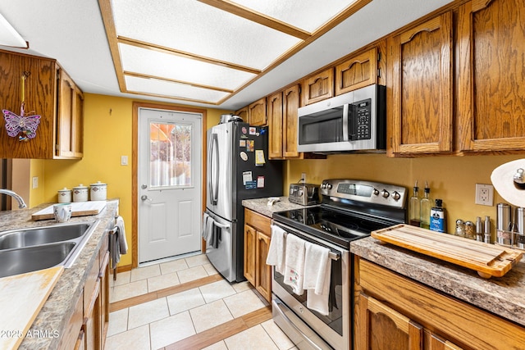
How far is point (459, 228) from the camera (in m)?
1.304
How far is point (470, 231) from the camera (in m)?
1.271
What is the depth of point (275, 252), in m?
1.703
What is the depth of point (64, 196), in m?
2.325
